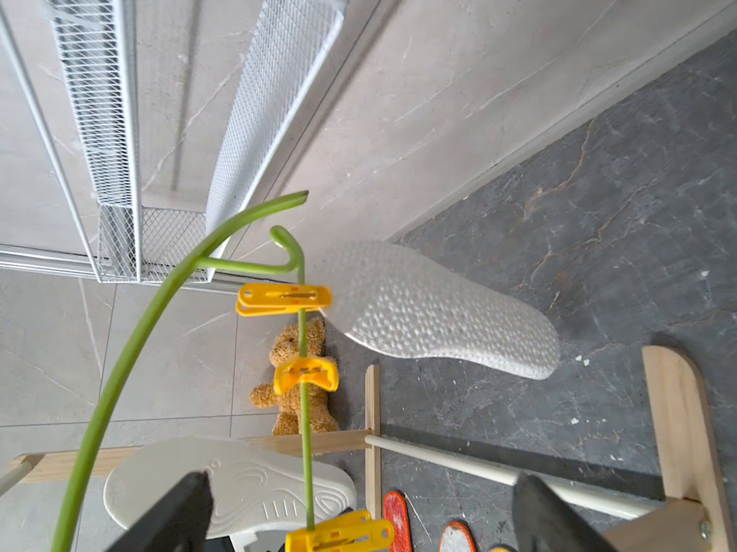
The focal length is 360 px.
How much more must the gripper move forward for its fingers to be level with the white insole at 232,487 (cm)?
Approx. 14.4 cm

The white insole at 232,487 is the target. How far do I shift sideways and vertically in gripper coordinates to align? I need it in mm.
118 mm to the left and 199 mm down

